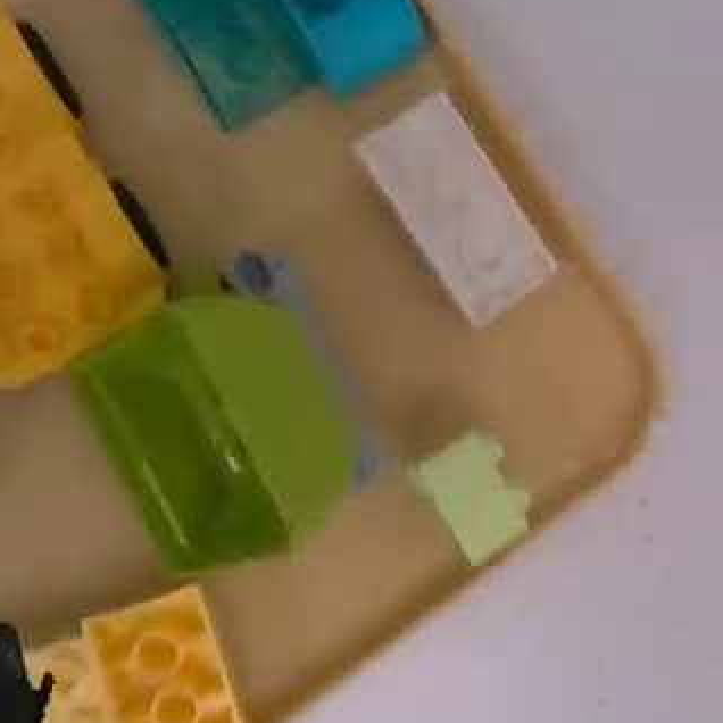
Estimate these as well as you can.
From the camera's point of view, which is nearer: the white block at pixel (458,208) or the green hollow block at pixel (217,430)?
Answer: the green hollow block
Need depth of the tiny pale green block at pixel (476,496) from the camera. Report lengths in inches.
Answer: 9.8 inches
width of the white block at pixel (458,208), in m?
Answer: 0.034 meters
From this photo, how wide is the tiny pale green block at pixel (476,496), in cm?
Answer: 2.2 centimeters
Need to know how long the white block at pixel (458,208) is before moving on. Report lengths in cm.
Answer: 6.6 centimeters
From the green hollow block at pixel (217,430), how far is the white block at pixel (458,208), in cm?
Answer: 10.2 centimeters
